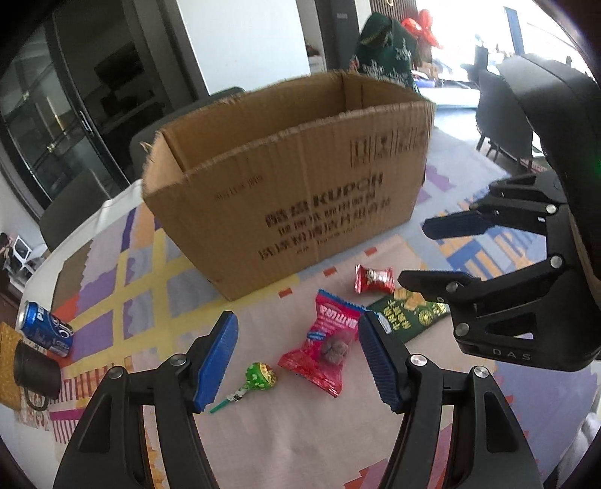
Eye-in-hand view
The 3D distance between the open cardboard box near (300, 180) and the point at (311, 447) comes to 21 centimeters.
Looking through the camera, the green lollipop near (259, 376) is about 16 centimeters away.
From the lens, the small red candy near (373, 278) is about 20 centimeters away.
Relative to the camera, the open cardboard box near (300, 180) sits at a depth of 15 centimeters.
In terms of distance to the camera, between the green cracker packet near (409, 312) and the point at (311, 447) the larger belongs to the green cracker packet near (409, 312).
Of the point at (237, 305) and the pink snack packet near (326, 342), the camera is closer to the pink snack packet near (326, 342).
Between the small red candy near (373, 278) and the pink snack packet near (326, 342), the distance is 7 centimeters.
